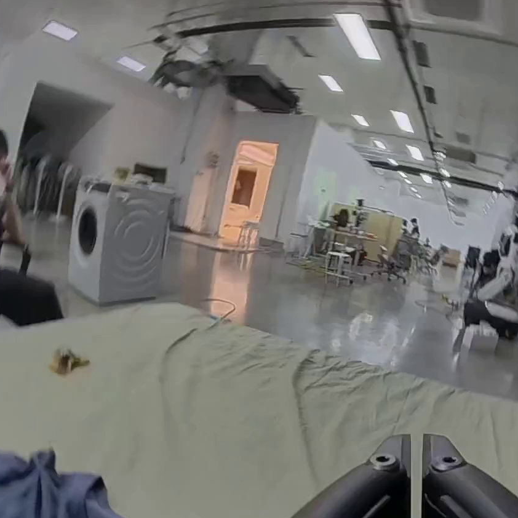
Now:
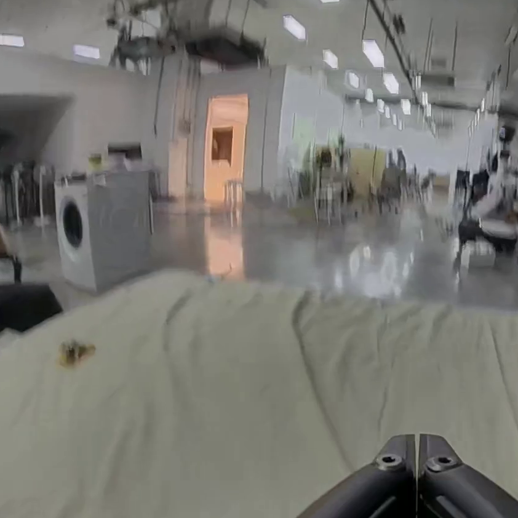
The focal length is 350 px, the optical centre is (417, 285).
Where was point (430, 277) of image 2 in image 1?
[429, 353]
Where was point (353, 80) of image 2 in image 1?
[379, 145]
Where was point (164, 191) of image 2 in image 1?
[181, 220]
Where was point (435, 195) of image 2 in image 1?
[443, 271]
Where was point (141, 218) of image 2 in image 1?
[156, 240]
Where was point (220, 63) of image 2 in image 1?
[255, 104]
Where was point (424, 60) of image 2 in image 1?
[449, 133]
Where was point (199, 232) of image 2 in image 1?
[208, 269]
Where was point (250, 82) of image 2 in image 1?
[281, 129]
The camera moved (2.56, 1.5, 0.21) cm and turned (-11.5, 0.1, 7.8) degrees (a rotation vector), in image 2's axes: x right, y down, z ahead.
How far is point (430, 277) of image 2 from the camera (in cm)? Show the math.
Same point in image 1: (429, 353)
Lens distortion: small
Corrected for the turn = (429, 353) rotated by (11.5, -0.1, -7.8) degrees = (432, 280)
Shift in y = 280 - 277 = 3 px, too small to triangulate
Depth ~ 307.8 cm
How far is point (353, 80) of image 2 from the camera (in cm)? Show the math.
Same point in image 1: (379, 145)
Lens distortion: too large to triangulate
Depth ~ 671.4 cm
